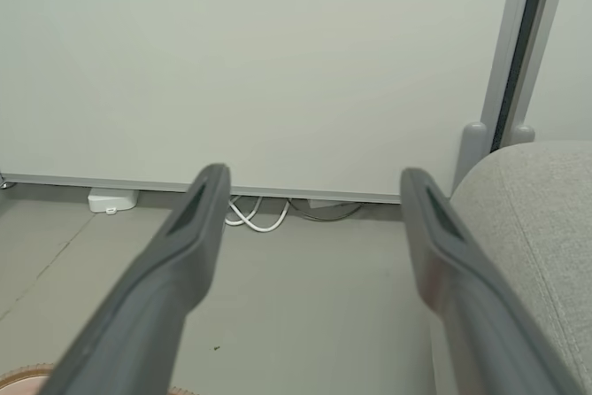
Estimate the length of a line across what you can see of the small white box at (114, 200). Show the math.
True size ≈ 9.7 cm
Endpoints: (87, 199), (135, 202)
Apparent size = √((135 − 87)² + (202 − 199)²) = 48 px
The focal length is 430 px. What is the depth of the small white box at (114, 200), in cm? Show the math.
Depth = focal length × true size ÷ apparent size = 430 × 9.7 ÷ 48 = 86.9 cm
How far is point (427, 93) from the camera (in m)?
0.726
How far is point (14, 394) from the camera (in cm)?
42.9
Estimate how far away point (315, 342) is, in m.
0.647
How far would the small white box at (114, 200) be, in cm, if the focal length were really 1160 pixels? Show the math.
Depth = focal length × true size ÷ apparent size = 1160 × 9.7 ÷ 48 = 234.4 cm
